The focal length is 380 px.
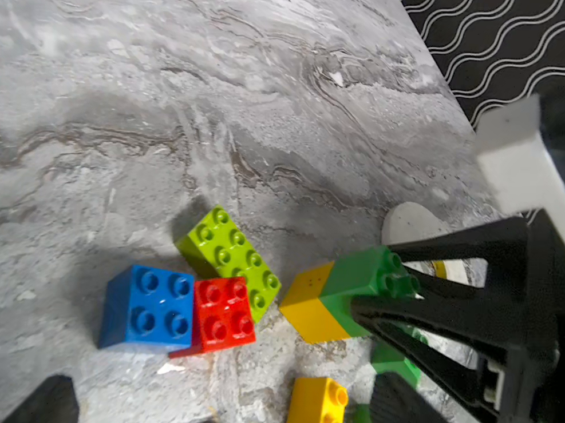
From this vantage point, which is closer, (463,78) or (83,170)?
(83,170)

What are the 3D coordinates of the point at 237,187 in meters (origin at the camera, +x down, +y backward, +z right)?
(-0.017, -0.278, -0.034)

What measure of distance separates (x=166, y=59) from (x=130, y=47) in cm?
2.9

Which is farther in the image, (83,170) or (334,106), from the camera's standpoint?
(334,106)

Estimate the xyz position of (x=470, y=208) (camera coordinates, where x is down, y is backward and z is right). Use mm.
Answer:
(-7, -524, 231)

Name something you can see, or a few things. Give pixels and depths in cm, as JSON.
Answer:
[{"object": "lime oblong brick", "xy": [232, 259], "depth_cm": 22.7}]

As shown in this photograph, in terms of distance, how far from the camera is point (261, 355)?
24.7 centimetres

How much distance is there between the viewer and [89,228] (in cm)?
19.7

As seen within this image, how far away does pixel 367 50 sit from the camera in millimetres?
502

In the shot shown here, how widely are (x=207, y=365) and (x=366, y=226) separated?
0.20 m

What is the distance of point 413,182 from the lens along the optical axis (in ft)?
1.49

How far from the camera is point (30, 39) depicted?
20.6 centimetres

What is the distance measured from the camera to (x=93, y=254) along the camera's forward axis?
0.638 feet

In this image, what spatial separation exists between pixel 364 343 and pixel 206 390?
14.1 cm

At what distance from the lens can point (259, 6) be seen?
37.8 cm

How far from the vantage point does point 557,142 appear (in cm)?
13.1

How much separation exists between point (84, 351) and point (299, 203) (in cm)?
18.9

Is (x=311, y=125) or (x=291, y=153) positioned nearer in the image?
(x=291, y=153)
